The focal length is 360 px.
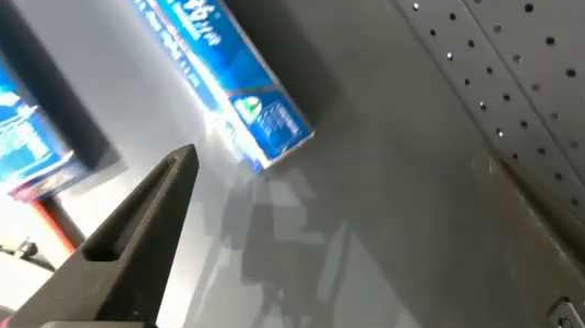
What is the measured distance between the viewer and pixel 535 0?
201 mm

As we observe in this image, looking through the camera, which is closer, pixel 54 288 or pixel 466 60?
pixel 54 288

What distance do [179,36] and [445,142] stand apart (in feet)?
0.66

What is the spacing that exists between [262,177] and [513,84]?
0.18 meters

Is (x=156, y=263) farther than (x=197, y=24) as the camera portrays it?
No

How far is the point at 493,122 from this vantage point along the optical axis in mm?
264

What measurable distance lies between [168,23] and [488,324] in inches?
11.94

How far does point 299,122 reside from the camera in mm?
235

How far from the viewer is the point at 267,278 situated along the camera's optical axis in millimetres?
222

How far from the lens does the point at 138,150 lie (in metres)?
0.22

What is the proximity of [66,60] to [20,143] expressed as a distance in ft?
0.23

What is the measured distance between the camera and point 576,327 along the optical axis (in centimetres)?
7.5

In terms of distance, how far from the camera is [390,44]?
11.07 inches

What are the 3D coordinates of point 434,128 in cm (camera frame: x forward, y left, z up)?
(27.0, -10.8, 2.7)

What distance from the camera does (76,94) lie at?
224 millimetres

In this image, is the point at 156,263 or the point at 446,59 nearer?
the point at 156,263

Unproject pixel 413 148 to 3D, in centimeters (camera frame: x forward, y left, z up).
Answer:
(26.3, -8.9, 1.1)
